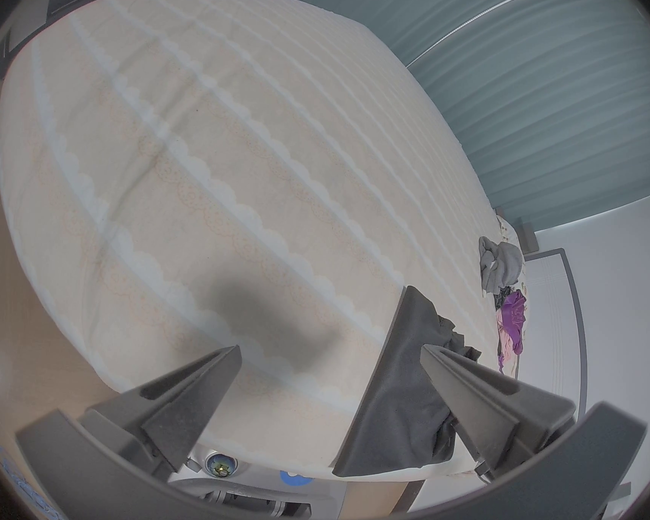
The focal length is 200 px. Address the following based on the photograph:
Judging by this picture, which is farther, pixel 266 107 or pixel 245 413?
pixel 266 107

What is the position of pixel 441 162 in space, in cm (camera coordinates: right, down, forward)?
(34.3, -28.6, 48.6)

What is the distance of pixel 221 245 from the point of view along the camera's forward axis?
0.131 metres

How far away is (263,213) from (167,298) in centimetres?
9.4

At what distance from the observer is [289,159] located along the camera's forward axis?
0.180 meters

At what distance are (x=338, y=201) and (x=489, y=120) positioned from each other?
1573 millimetres

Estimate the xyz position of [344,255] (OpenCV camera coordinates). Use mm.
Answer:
(19, -4, 194)

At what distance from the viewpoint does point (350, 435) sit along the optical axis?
0.482 feet

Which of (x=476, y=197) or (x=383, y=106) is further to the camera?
(x=476, y=197)

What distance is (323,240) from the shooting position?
7.24 inches

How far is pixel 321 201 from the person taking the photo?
0.633 ft

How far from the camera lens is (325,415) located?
0.144 m

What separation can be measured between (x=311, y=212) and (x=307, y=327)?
0.103 metres

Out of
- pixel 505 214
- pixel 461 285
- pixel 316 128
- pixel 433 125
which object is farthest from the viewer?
pixel 505 214

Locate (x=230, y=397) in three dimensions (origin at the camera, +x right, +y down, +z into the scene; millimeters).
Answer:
(-65, 93, 110)

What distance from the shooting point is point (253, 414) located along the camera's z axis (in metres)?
0.115

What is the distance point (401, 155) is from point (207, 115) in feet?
1.046

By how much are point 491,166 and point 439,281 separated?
5.051 ft

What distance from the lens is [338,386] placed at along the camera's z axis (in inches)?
6.21

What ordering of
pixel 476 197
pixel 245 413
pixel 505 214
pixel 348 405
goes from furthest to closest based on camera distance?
pixel 505 214 → pixel 476 197 → pixel 348 405 → pixel 245 413

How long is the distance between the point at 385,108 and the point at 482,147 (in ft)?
4.369

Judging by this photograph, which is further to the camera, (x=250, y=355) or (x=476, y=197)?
(x=476, y=197)

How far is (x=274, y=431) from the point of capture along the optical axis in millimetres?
119
